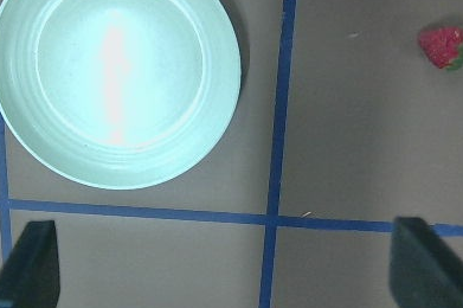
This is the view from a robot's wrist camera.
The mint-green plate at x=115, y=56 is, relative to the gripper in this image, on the left.
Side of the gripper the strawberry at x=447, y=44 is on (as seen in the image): right
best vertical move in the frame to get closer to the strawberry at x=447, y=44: up
